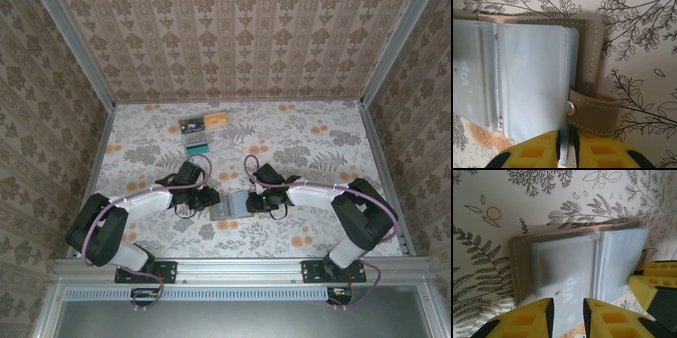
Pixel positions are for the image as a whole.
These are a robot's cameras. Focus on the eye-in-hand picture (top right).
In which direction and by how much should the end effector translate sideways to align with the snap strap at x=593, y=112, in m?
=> About 0.013 m to the right.
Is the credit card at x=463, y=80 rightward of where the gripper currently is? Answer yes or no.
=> no
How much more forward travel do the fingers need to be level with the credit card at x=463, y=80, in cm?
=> That'd be 4.7 cm.
